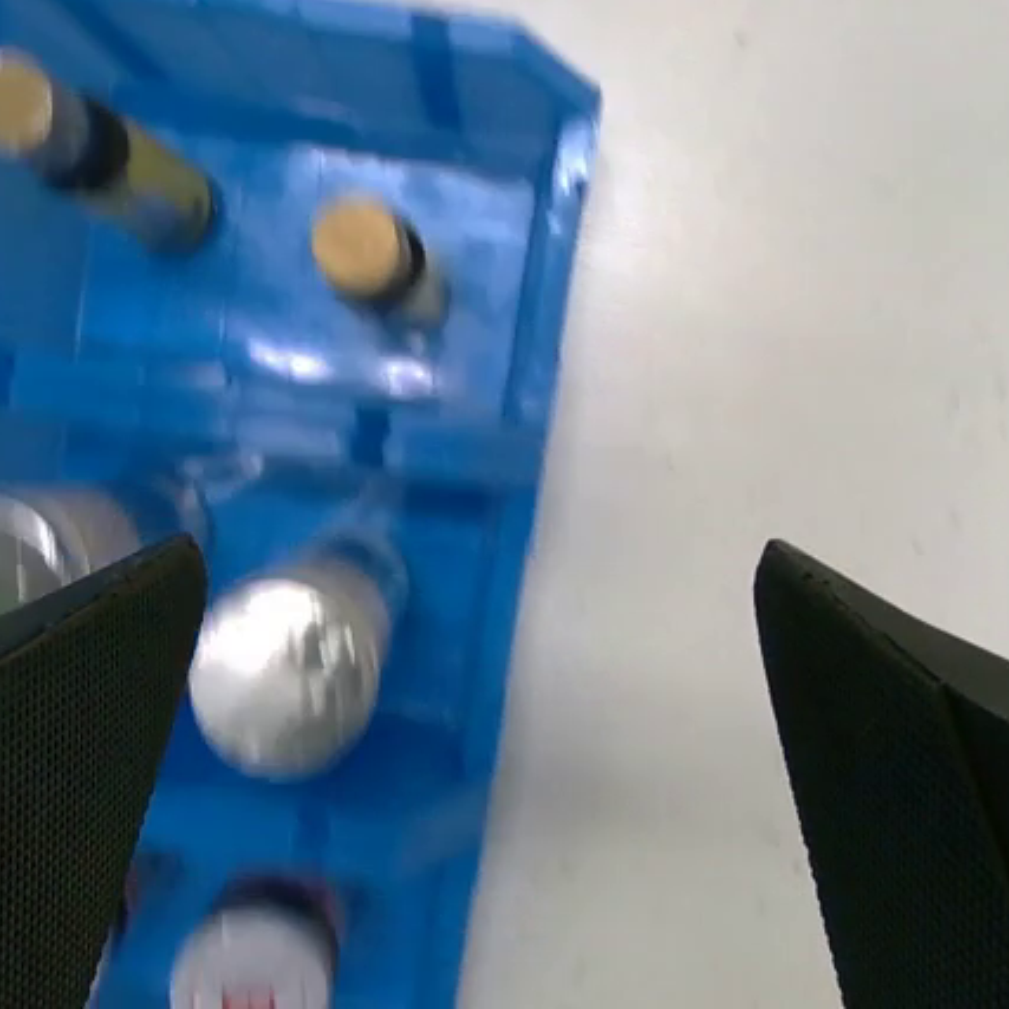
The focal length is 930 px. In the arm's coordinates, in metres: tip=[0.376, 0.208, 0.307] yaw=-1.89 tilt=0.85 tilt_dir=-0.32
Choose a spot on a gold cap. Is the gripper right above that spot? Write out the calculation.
Gold cap: pixel (355, 235)
Where the gripper would land: (496, 480)
Error right in the picture: about -0.043 m
Error up in the picture: about 0.079 m
Picture right, in the arm's axes = (cos(yaw), sin(yaw)) = (cos(-1.89), sin(-1.89)) = (-0.314, -0.949)
Picture up, in the arm's axes = (-sin(yaw), cos(yaw)) = (0.949, -0.314)
Move = error right * picture right + error up * picture up = -0.043 * (-0.314, -0.949) + 0.079 * (0.949, -0.314) = (0.088, 0.016) m
New position = tip + move = (0.376, 0.208) + (0.088, 0.016) = (0.464, 0.224) m
Length of the move = sqrt(0.088^2 + 0.016^2) = 0.089 m
Lined up (within 0.02 m)? 0.089 >= 0.02, so no
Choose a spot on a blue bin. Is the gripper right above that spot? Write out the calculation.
Blue bin: pixel (398, 93)
Where the gripper would land: (496, 480)
Error right in the picture: about -0.042 m
Error up in the picture: about 0.157 m
Picture right, in the arm's axes = (cos(yaw), sin(yaw)) = (cos(-1.89), sin(-1.89)) = (-0.314, -0.949)
Picture up, in the arm's axes = (-sin(yaw), cos(yaw)) = (0.949, -0.314)
Move = error right * picture right + error up * picture up = -0.042 * (-0.314, -0.949) + 0.157 * (0.949, -0.314) = (0.162, -0.009) m
New position = tip + move = (0.376, 0.208) + (0.162, -0.009) = (0.538, 0.199) m
Length of the move = sqrt(0.162^2 + (-0.009)^2) = 0.162 m
Lined up (within 0.02 m)? 0.162 >= 0.02, so no
